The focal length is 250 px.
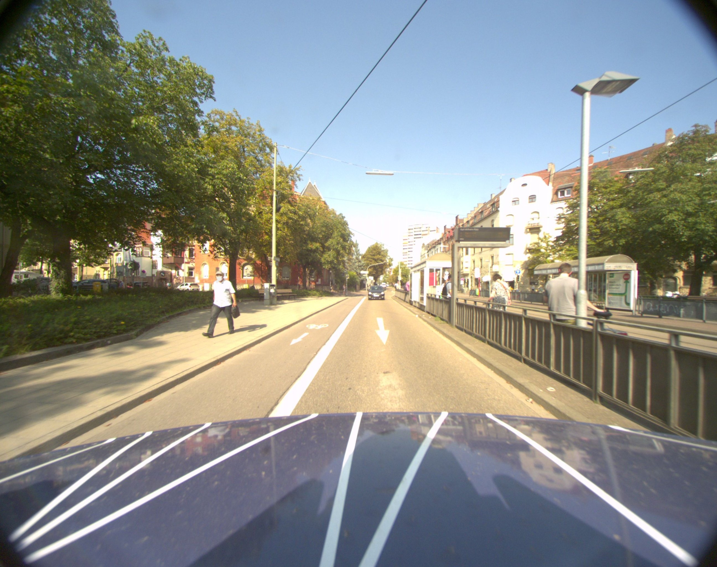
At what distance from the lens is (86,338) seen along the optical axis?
496 cm

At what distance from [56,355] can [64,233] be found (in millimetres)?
8769

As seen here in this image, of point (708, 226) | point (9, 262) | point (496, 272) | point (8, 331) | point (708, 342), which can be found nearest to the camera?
point (8, 331)

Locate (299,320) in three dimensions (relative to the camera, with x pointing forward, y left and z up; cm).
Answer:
(1080, 259, -148)

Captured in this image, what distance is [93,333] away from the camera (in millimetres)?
5243

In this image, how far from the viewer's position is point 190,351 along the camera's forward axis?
18.6ft

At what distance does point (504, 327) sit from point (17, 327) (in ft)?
30.2

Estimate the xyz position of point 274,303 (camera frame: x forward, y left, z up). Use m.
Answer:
(15.61, 5.27, -1.05)

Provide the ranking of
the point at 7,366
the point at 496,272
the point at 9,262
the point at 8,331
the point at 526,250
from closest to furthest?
the point at 7,366
the point at 8,331
the point at 9,262
the point at 526,250
the point at 496,272

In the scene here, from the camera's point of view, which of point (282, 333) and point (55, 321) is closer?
point (55, 321)

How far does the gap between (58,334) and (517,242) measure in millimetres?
51575

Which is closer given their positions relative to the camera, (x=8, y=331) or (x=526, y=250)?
(x=8, y=331)

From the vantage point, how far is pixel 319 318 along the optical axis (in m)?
11.9

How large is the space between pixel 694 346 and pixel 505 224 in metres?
43.1

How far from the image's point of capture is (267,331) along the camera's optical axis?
833cm

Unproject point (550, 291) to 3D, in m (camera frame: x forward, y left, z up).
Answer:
(4.14, -3.13, -0.08)

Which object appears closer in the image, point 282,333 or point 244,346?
point 244,346

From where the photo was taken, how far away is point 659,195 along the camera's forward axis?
708 inches

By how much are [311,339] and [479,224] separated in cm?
5601

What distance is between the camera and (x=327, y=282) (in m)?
50.6

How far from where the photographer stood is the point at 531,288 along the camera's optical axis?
4229cm

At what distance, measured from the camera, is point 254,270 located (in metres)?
40.0

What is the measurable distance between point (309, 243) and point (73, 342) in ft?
75.5
